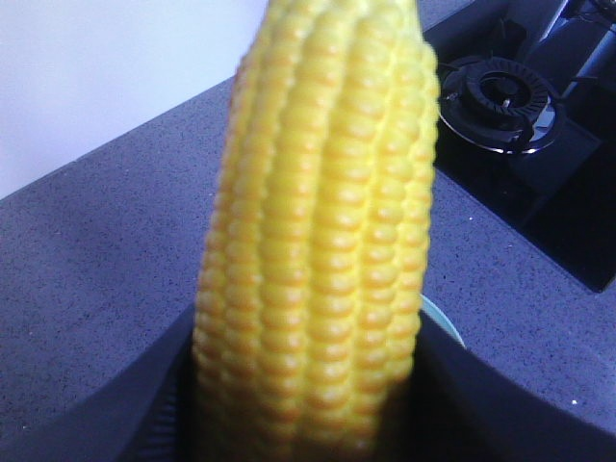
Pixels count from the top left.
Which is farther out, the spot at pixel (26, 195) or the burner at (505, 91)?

the burner at (505, 91)

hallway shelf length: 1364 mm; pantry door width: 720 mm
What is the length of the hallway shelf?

1364 mm

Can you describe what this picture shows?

A yellow corn cob is held up close to the camera above a dark speckled countertop, with part of a black gas stove in the upper right.

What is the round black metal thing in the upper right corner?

It is a gas stove burner.

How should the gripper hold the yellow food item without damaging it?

Grip it firmly but gently around its sides so the kernels aren't crushed.

